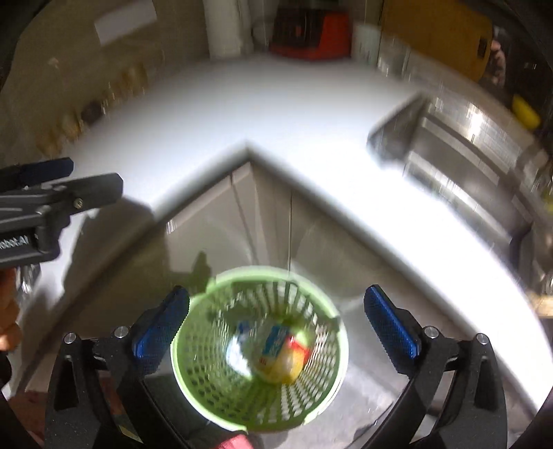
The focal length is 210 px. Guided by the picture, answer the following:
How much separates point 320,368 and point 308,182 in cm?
32.3

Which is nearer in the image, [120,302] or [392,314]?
[392,314]

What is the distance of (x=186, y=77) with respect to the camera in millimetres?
452

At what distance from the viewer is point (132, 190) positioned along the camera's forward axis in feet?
0.760

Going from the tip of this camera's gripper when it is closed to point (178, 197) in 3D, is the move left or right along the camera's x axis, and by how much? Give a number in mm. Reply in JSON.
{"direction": "left", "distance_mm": 121}

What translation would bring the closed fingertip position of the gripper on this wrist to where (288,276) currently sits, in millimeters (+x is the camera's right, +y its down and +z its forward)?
(19, 41, 201)

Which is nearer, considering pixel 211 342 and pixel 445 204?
pixel 445 204

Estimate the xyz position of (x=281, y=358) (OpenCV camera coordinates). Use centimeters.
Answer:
(1.4, 31.2, 43.9)

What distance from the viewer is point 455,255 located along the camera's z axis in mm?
168

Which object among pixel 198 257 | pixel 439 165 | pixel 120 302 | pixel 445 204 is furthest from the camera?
pixel 198 257

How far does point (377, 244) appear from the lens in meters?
0.203

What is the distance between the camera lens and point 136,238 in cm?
22.6

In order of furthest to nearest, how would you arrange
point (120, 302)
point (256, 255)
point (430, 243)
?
1. point (256, 255)
2. point (120, 302)
3. point (430, 243)

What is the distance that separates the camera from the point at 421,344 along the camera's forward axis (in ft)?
0.196

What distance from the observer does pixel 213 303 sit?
0.363 meters

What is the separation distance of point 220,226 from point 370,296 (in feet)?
0.982

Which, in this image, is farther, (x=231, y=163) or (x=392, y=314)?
(x=231, y=163)

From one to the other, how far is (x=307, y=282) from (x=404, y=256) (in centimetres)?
17.6

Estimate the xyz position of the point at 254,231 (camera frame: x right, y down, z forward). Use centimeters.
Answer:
(-4.8, 0.9, 46.8)

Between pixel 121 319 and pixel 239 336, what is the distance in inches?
11.45

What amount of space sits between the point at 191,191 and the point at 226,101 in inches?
7.82

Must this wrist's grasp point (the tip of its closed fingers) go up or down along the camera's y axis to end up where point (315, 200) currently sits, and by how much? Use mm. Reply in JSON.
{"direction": "up", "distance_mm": 68}

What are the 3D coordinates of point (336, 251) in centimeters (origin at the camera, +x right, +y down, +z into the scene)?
(8.6, 3.3, 29.2)

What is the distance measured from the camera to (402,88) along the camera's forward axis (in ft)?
1.229

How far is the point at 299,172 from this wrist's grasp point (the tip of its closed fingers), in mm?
142

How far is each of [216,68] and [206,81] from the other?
120mm

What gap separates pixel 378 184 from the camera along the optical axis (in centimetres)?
21.5
